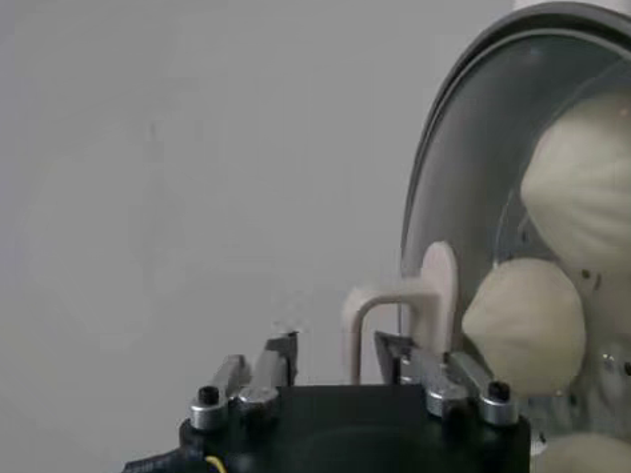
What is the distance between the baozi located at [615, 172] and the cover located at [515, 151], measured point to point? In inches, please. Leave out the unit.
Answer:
3.4
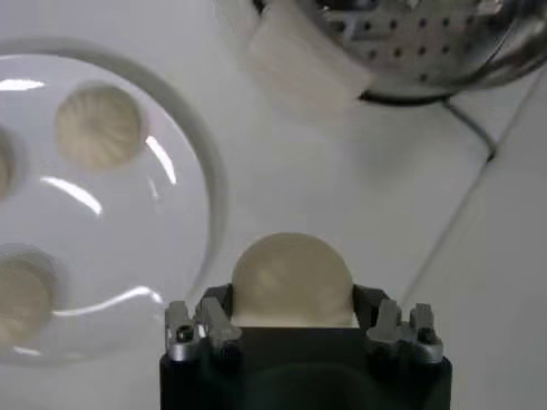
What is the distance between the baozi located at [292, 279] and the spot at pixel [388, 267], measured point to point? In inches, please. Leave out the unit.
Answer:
12.5
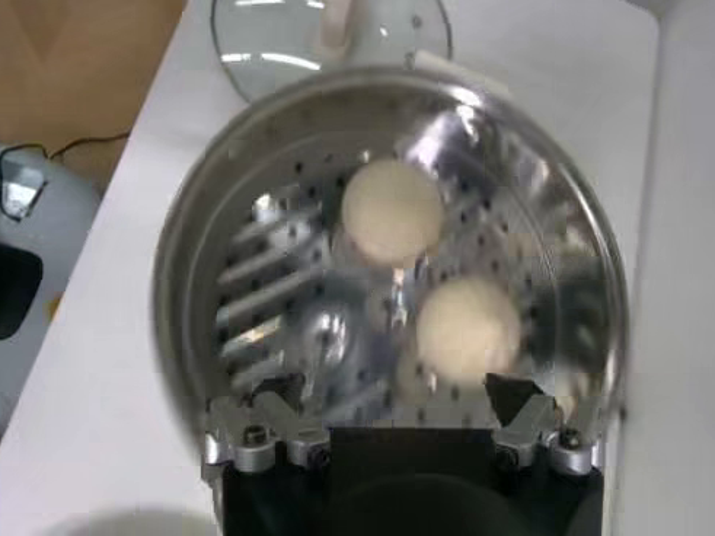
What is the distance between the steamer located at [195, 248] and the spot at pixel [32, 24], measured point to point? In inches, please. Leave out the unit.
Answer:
56.1
